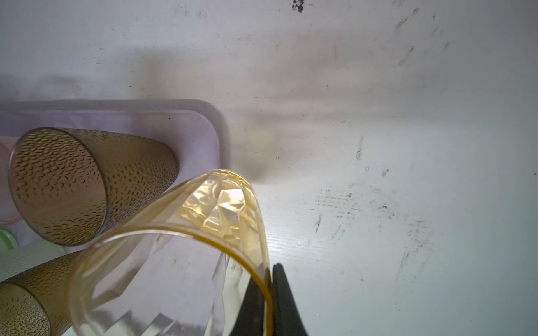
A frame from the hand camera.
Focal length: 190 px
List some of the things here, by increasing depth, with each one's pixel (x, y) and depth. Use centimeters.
1. brown textured cup: [71, 186]; 15.9 cm
2. white plastic tray: [194, 140]; 20.8 cm

